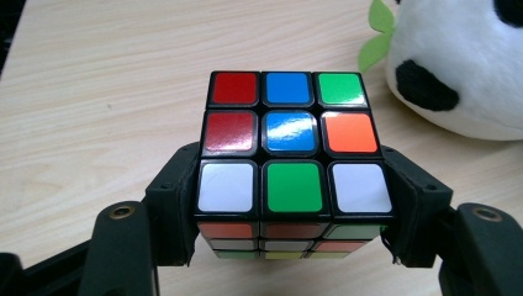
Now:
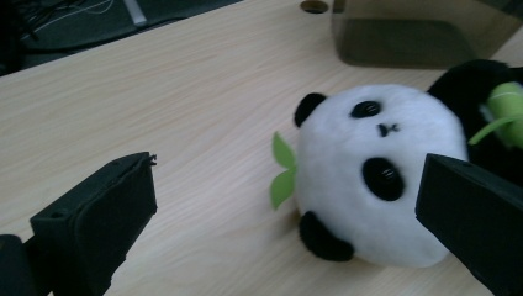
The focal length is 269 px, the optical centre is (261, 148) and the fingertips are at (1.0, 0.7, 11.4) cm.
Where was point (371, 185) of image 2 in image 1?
[504, 10]
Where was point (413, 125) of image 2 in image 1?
out of view
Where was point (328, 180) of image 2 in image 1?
[446, 12]
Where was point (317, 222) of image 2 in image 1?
[420, 66]
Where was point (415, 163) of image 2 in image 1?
out of view
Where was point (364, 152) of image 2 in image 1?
out of view
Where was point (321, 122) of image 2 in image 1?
out of view
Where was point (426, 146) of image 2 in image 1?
out of view
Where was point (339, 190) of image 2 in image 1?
[460, 19]
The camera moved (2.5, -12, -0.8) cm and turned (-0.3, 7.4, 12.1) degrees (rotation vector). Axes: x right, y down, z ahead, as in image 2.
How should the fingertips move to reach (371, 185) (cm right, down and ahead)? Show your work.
In image 1: (504, 10)
Lens distortion: small
Without the rotation = (504, 10) rotated by (0.3, -7.4, -12.1) degrees = (418, -19)
Parallax in y = -19 − 185 = -204 px
Pixels from centre = -19 − 148 = -167 px
Depth = (focal length × move down − pixels from centre × move ahead) ÷ parallax = (269 × (-12) − (-167) × (-0.8)) ÷ (-204) = (-3228 − 133.6) ÷ (-204) = -3361.6 ÷ (-204) = 16.5 cm
Right of the camera = (x − centre x) × depth ÷ focal length = (371 − 261) × 16.5 ÷ 269 = 6.7 cm
Down from the camera = (y − centre y) × depth ÷ focal length = (185 − 148) × 16.5 ÷ 269 = 2.3 cm
From the fingertips = (right, down, depth) − fingertips = (6.7, 2.3, 16.5) − (1.0, 0.7, 11.4) = (5.7, 1.6, 5.1) cm
Between the fingers? no
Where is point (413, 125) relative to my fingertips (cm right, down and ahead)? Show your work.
In image 1: out of view, so can't triangulate
Depth by eye ≈ 16.2 cm
Right of the camera = (x − centre x) × depth ÷ focal length = (413 − 261) × 16.2 ÷ 269 = 9.2 cm
Down from the camera = (y − centre y) × depth ÷ focal length = (125 − 148) × 16.2 ÷ 269 = -1.4 cm
From the fingertips = (right, down, depth) − fingertips = (9.2, -1.4, 16.2) − (1.0, 0.7, 11.4) = (8.2, -2.1, 4.8) cm
Between the fingers? no
